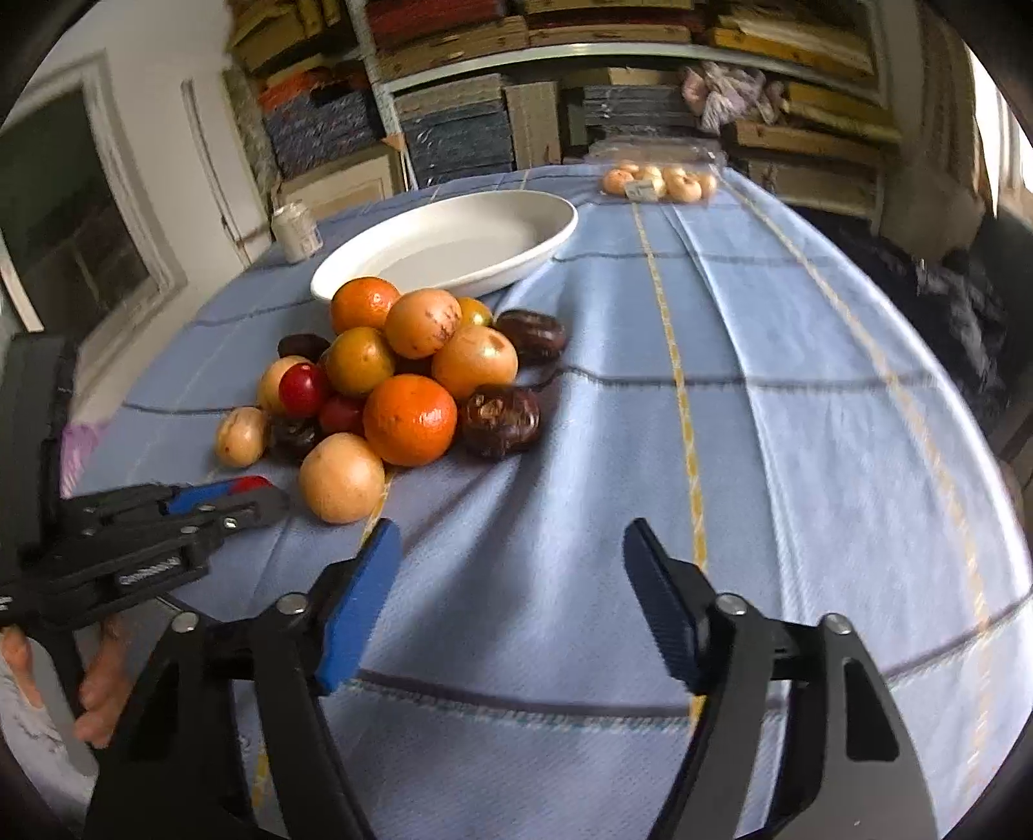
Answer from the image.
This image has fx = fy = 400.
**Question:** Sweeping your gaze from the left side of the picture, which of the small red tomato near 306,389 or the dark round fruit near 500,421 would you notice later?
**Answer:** the dark round fruit

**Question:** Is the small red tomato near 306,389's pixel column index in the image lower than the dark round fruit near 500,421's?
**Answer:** yes

